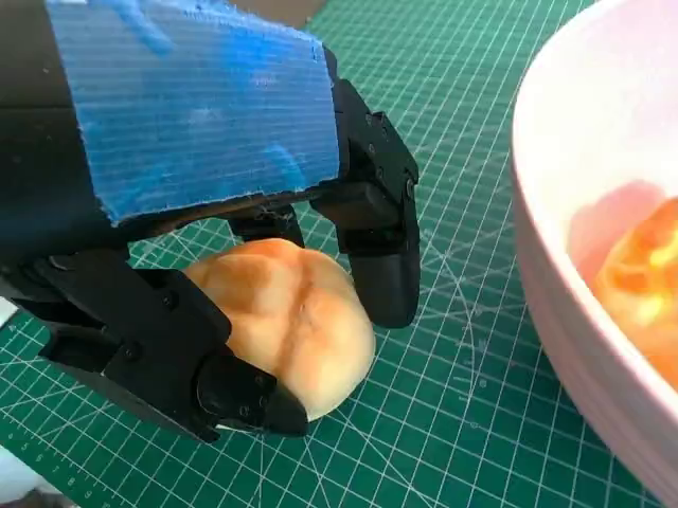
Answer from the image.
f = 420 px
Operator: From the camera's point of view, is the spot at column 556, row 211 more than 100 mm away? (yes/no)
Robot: Yes.
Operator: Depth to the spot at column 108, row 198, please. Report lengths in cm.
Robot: 5.2 cm.
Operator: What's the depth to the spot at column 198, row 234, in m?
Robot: 0.222 m.
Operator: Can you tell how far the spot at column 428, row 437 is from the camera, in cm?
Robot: 14.9 cm.
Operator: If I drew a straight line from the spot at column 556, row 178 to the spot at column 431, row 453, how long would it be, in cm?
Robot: 10.7 cm.
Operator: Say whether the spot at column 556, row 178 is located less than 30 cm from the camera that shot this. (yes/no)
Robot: Yes.
